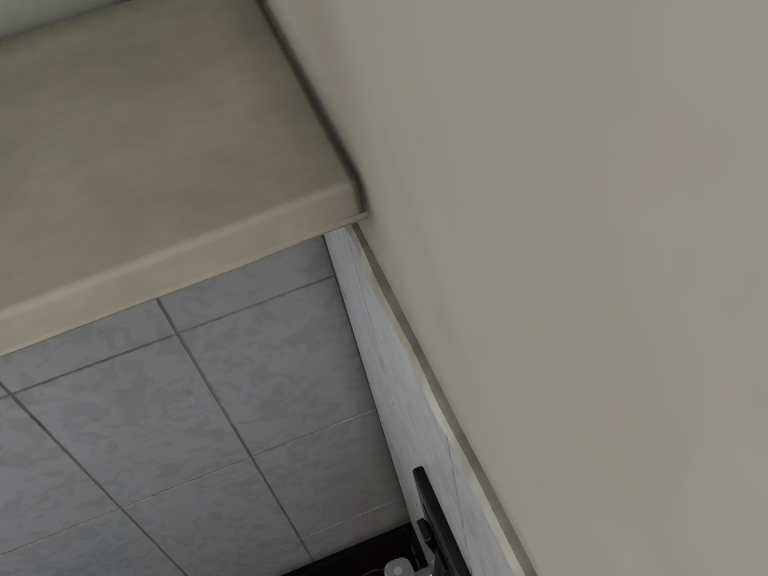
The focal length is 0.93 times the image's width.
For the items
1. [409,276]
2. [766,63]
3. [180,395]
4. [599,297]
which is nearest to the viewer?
[766,63]

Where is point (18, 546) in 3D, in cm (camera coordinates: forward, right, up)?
(103.1, -52.4, -37.0)

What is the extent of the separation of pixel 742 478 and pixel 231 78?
0.431m

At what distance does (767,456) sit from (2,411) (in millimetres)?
905

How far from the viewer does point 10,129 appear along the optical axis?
47.6 cm

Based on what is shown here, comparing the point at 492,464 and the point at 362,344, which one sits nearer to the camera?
the point at 492,464

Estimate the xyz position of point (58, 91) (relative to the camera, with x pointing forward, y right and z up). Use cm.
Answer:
(50.0, -22.6, 13.7)

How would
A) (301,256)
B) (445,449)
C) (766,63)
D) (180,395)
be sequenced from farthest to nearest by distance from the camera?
(180,395), (301,256), (445,449), (766,63)

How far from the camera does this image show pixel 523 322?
190 mm

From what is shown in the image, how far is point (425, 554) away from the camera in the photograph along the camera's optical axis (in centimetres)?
129.8

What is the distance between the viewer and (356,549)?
1.369 meters

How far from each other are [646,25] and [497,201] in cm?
8.5

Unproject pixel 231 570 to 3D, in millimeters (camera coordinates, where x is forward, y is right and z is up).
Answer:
(1288, -273, -506)

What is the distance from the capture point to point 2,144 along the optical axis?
465mm

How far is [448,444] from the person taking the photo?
424 mm

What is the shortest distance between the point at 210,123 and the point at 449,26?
12.12 inches

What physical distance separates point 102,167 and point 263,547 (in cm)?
99.6

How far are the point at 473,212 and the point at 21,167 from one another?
35.2cm

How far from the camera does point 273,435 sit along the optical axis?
1.056 m

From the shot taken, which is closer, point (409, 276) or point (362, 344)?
point (409, 276)

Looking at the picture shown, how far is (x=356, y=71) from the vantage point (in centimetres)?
29.0

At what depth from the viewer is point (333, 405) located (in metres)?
1.056

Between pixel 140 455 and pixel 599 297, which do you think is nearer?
pixel 599 297
